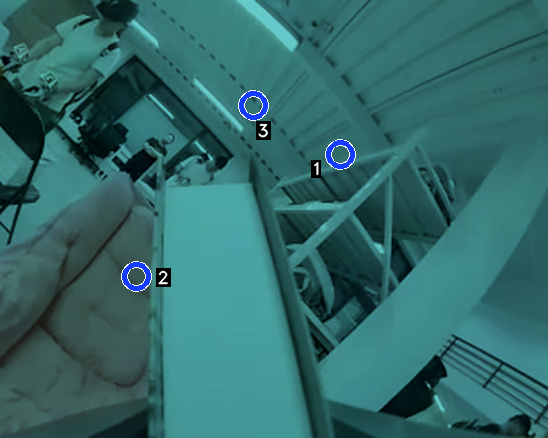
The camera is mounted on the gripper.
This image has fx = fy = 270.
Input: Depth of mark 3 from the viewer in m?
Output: Mark 3 sits about 4.60 m away.
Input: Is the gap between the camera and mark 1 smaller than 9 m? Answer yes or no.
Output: yes
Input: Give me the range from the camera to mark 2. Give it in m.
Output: Roughly 0.78 m.
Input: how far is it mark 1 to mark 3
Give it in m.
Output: Estimated: 1.77 m.
